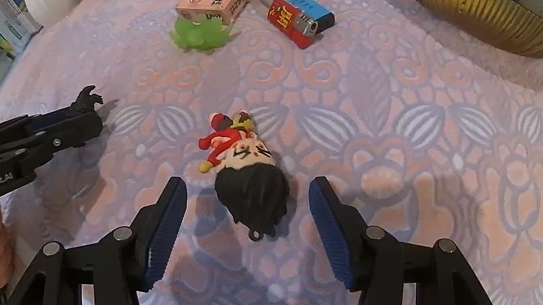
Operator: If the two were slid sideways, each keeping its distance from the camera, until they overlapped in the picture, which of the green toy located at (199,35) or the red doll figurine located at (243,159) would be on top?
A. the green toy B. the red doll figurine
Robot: B
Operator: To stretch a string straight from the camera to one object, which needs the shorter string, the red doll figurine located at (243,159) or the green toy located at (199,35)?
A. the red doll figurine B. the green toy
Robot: A
